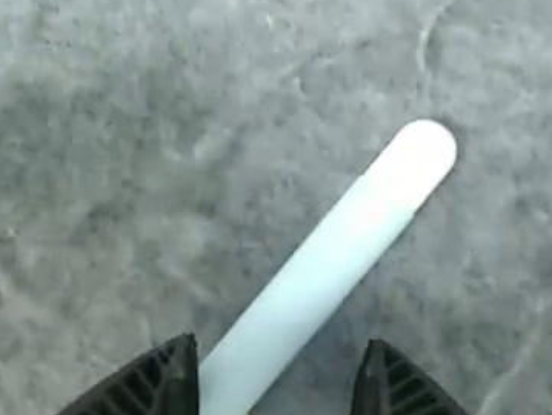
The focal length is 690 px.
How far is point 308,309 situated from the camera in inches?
5.74

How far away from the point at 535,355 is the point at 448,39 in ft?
0.230

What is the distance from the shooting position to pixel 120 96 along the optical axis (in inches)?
6.19

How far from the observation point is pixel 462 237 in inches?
5.86

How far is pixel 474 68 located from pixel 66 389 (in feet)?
0.374

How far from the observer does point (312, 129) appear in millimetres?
154

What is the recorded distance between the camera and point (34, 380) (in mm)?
153

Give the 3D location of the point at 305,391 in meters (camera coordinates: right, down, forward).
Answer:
(0.006, 0.040, 0.148)

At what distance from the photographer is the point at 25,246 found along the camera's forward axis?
6.11 inches

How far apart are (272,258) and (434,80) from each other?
0.052 meters

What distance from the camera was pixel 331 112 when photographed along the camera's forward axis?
0.507ft

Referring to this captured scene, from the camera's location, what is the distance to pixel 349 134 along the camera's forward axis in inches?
6.05

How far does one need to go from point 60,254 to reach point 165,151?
33 mm

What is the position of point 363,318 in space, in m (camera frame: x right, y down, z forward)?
(0.019, 0.024, 0.149)
